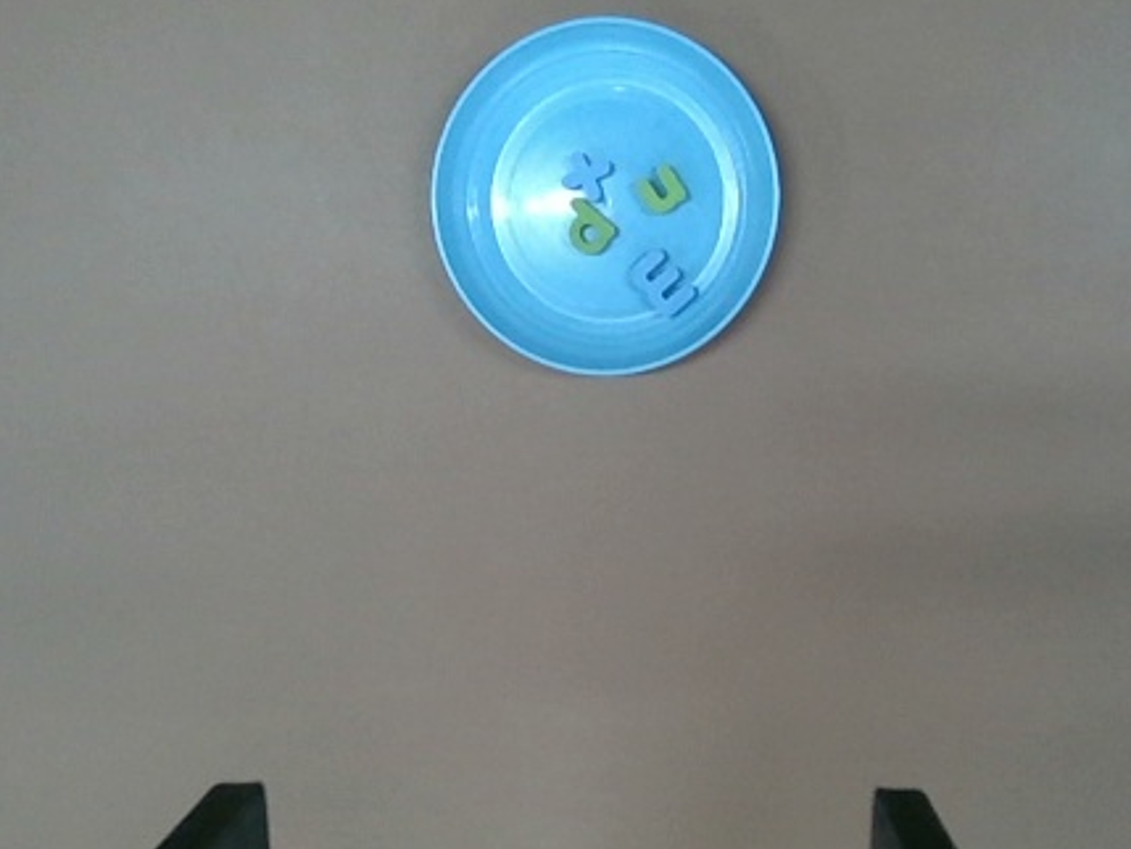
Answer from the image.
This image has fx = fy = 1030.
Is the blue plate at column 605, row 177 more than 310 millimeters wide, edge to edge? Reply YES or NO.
NO

